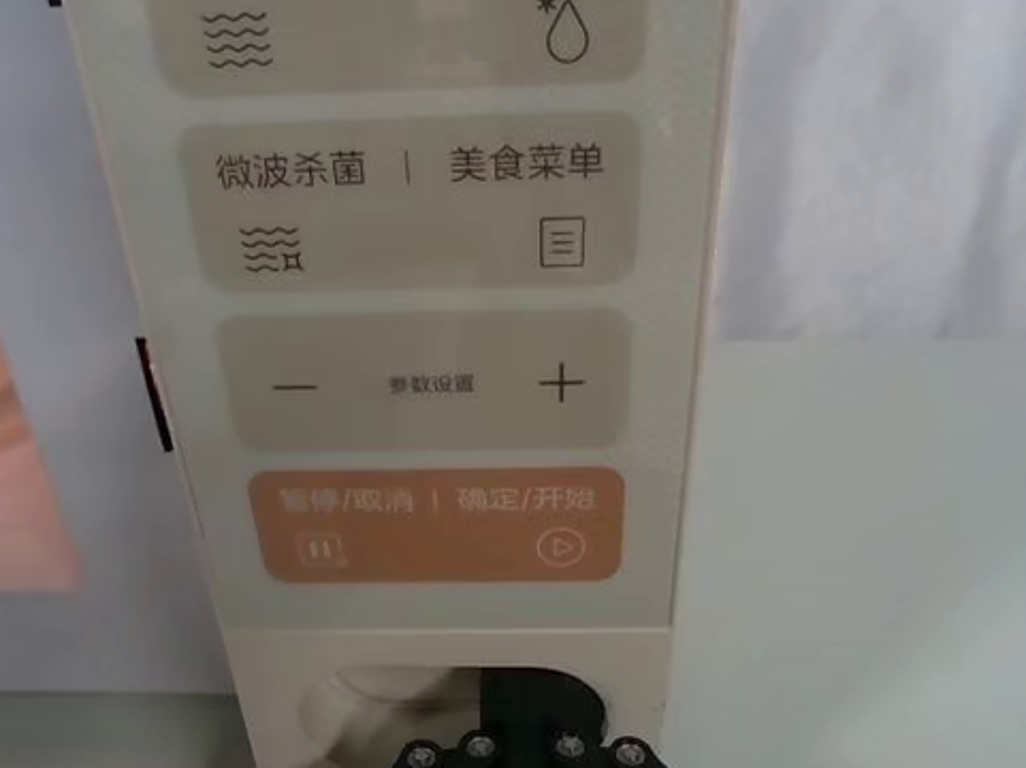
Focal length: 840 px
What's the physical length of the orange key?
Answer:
59 millimeters.
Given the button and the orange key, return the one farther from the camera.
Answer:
The button.
